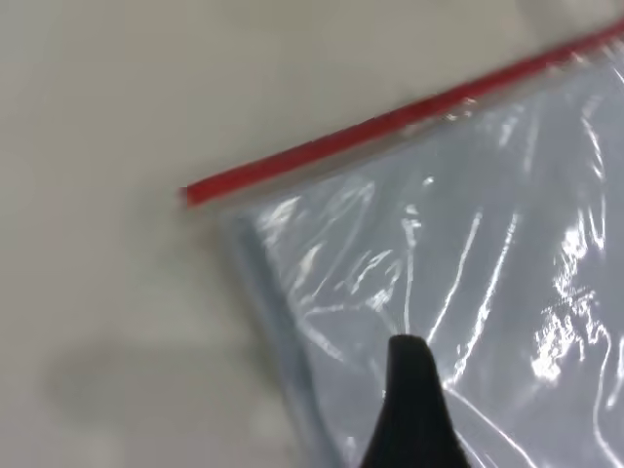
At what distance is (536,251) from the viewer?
0.914 feet

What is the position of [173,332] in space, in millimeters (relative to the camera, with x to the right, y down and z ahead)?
(-57, 36, 234)

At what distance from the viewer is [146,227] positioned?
0.245 metres

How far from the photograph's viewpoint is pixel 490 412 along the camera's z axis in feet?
0.843

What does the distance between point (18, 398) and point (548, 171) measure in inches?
9.81

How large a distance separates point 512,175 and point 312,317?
119mm

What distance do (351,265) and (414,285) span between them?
0.097 feet

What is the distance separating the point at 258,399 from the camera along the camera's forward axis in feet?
0.776

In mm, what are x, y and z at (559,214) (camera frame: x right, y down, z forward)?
(114, -12, 286)

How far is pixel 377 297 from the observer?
0.837 ft

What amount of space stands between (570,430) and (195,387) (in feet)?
0.536

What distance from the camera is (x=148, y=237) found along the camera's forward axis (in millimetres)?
245

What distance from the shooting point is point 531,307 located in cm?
27.2

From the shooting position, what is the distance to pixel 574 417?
26.6cm

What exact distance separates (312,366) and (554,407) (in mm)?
110

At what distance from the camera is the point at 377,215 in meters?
0.263

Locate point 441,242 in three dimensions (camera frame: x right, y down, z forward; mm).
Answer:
(55, 0, 268)

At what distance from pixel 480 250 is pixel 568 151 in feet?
0.240
